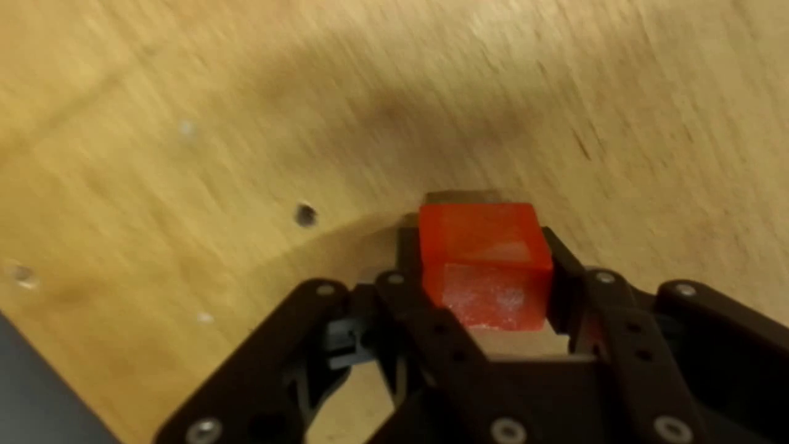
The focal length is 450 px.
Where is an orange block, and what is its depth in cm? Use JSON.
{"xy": [487, 272], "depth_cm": 14.0}
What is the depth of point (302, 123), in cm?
18.3
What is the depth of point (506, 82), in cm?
17.2
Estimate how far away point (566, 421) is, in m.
0.080
